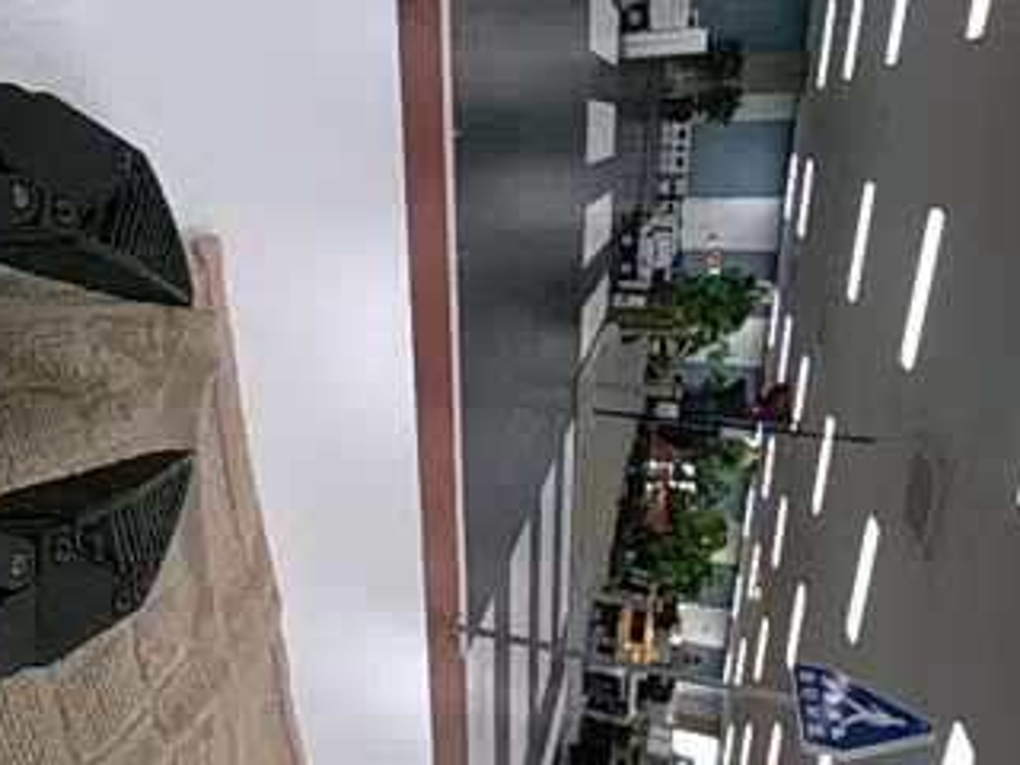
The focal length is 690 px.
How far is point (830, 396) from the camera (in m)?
8.281
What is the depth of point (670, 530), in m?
10.552
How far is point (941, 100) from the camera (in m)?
5.319
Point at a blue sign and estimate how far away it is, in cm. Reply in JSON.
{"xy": [859, 725], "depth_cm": 271.9}
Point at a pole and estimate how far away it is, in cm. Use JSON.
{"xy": [661, 670], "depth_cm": 304.8}
